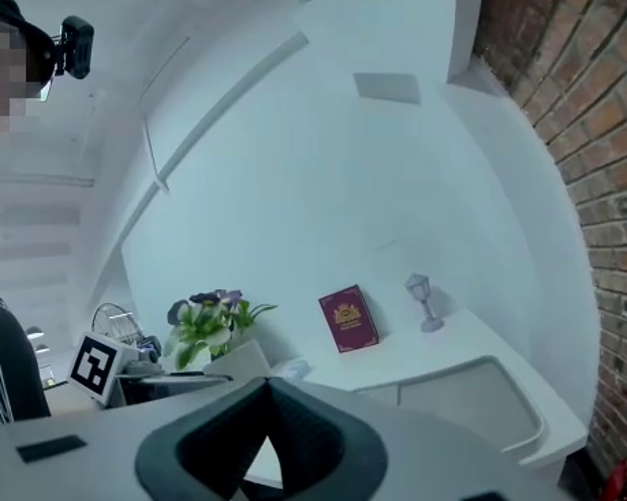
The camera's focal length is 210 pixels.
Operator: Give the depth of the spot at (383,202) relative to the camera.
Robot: 28.5 inches
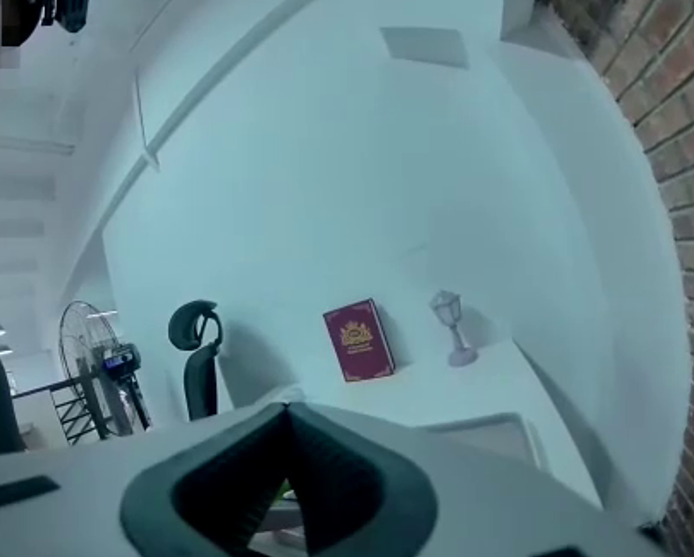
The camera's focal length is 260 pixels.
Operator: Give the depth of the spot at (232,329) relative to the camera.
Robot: 38.6 inches
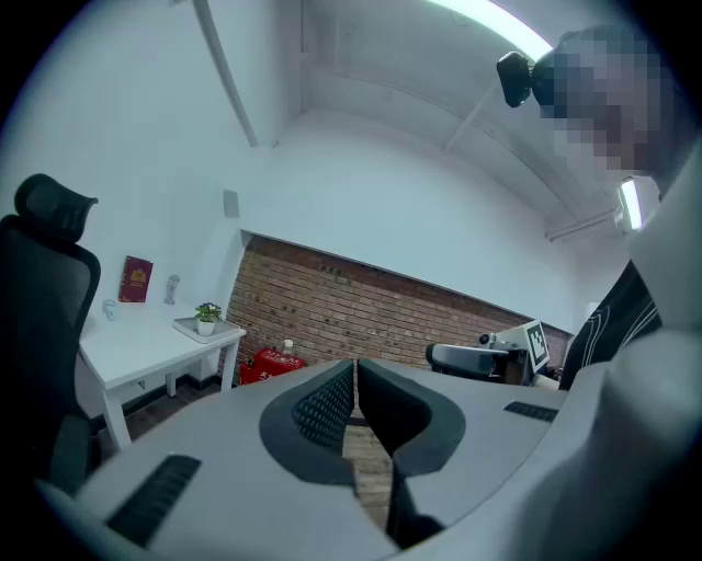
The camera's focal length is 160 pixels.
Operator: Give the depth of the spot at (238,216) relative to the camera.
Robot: 43.2 inches
